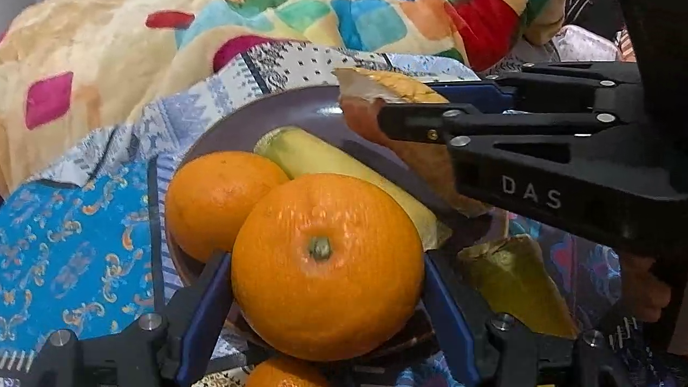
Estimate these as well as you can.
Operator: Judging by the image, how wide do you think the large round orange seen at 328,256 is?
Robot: Around 5.9 centimeters across.
